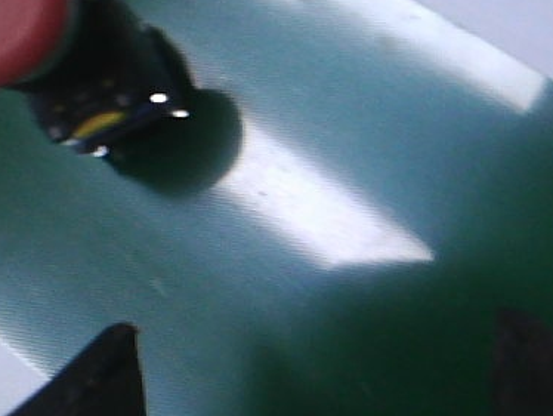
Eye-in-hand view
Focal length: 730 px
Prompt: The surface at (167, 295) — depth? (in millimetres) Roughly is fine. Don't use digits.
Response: two hundred four millimetres

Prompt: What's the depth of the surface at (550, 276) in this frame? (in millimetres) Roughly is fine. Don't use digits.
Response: one hundred eighty-seven millimetres

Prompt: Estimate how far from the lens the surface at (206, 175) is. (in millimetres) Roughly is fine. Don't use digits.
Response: two hundred six millimetres

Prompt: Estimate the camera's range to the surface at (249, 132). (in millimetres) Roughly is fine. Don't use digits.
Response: two hundred five millimetres

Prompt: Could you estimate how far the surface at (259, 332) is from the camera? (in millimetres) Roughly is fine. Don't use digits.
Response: one hundred ninety-nine millimetres

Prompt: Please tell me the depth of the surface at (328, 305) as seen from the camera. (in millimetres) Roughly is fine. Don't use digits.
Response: one hundred ninety-six millimetres

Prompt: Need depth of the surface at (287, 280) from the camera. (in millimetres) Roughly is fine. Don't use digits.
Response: one hundred ninety-nine millimetres

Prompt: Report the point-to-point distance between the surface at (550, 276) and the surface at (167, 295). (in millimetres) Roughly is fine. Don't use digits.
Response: one hundred two millimetres

